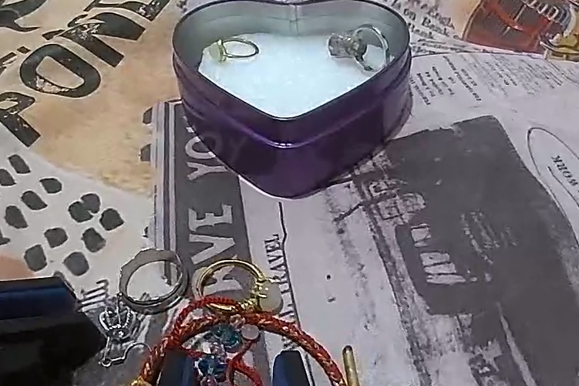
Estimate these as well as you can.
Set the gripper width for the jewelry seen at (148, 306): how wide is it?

Roughly 2.2cm.

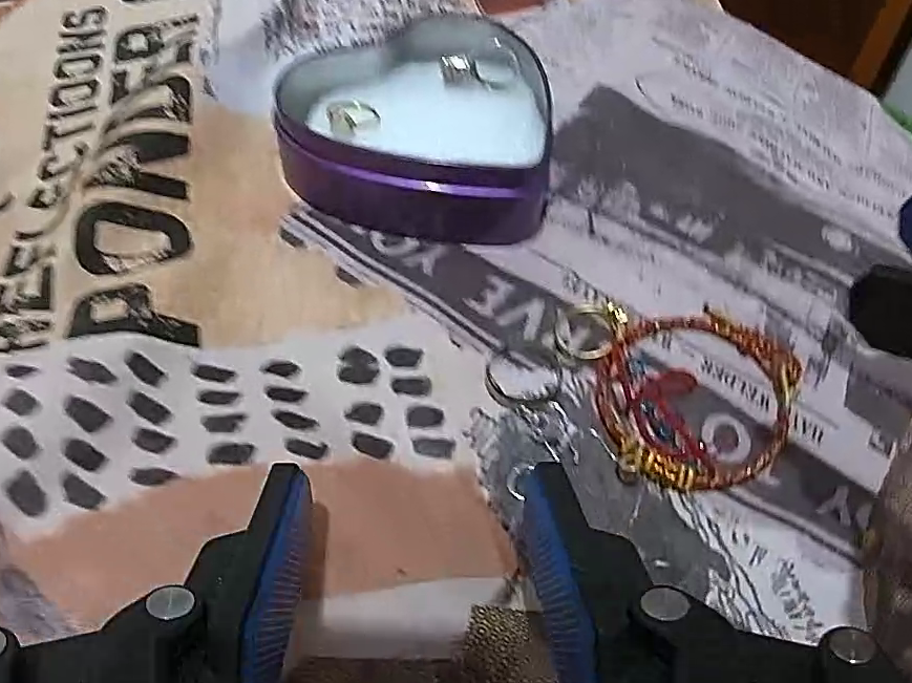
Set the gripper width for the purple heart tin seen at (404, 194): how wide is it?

Roughly 9.2cm.

